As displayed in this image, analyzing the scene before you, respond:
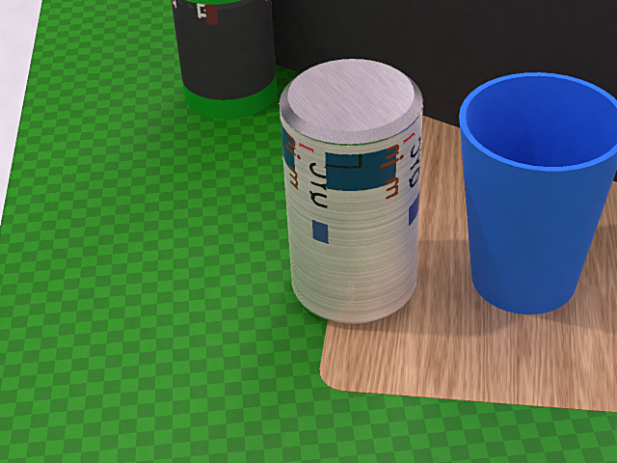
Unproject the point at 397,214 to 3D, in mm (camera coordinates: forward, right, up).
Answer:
(516, 42, 8)

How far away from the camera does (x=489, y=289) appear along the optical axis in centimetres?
56.1

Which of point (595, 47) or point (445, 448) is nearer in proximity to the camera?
point (445, 448)

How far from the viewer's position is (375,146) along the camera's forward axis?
48.3 cm

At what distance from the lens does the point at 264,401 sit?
1.726 feet

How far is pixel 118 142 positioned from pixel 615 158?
32.2 centimetres

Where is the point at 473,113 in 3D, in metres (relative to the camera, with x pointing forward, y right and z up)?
(0.534, 0.080, 0.058)

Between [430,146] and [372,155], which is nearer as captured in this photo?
[372,155]

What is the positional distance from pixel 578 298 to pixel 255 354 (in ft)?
0.557

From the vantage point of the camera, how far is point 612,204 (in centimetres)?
62.3

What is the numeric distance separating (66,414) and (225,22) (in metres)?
0.257

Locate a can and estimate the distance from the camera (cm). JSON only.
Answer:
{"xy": [352, 188], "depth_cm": 49.7}

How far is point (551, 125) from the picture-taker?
1.817 ft

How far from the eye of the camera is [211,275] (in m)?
0.593

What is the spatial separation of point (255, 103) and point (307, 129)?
21.9cm

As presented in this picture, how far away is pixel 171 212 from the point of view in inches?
24.96

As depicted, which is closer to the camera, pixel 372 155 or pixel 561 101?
pixel 372 155

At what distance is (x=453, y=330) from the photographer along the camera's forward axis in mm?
555
